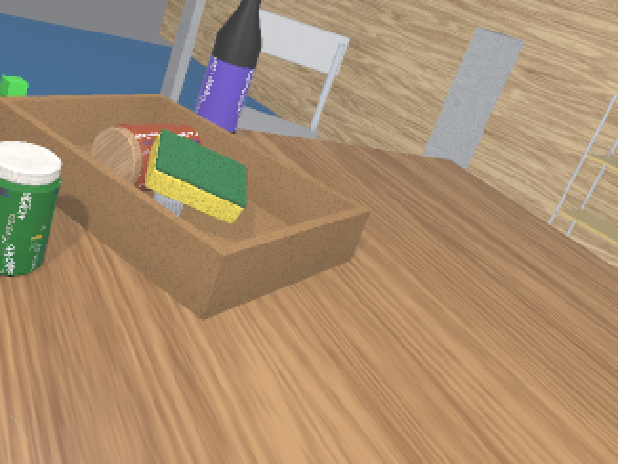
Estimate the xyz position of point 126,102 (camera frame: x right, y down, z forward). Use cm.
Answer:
(-27.0, -19.3, 99.4)

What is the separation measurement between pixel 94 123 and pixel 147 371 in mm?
495

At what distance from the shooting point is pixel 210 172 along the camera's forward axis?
775 mm

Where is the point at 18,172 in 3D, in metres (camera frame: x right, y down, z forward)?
(-0.256, -0.051, 0.580)

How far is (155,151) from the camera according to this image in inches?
30.03

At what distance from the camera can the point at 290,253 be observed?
2.534ft

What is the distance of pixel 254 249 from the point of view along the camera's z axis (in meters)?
0.699

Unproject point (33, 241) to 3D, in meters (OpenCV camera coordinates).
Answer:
(-0.256, 0.010, 0.620)

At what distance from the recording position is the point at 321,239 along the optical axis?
2.696ft

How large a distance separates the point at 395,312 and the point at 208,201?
259 millimetres

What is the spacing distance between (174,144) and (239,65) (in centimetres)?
34.1

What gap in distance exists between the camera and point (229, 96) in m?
1.088

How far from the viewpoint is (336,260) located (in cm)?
89.3

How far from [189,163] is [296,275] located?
181 mm

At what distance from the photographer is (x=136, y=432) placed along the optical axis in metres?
0.521

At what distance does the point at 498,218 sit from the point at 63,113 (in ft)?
2.629

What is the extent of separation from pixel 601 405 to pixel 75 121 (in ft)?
2.396

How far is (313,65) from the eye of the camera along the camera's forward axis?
8.857ft
